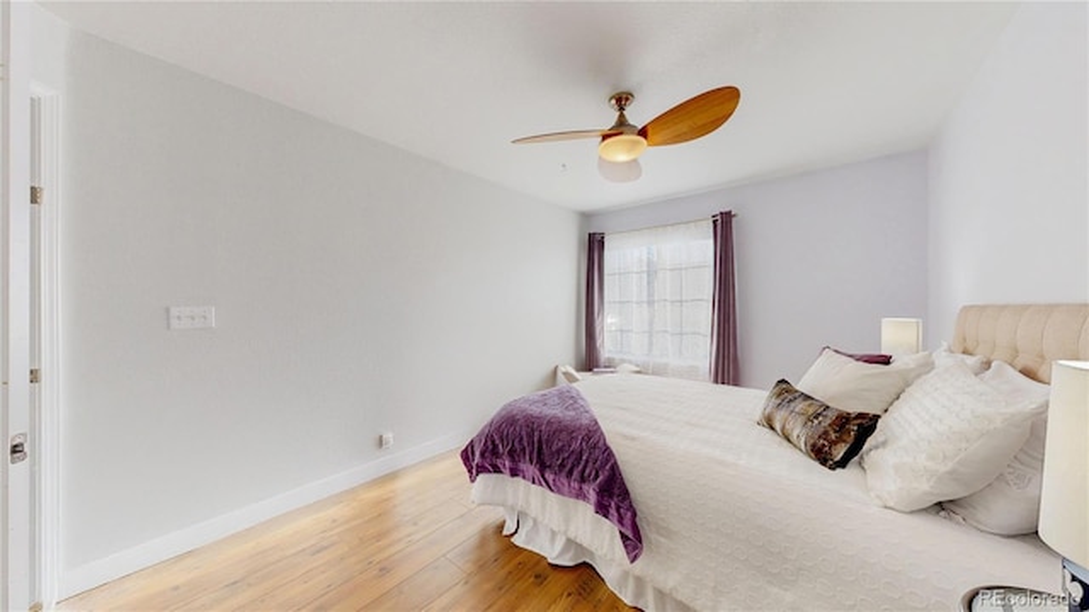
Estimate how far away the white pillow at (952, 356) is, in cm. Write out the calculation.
Edges: (932, 354), (989, 364)
True size ≈ 21.8 cm
Apparent size = √((989 - 932)² + (364 - 354)²) = 58 px
Focal length ≈ 380 px
Distance from the camera = focal length · true size / apparent size = 380 · 21.8 / 58 = 142.8 cm
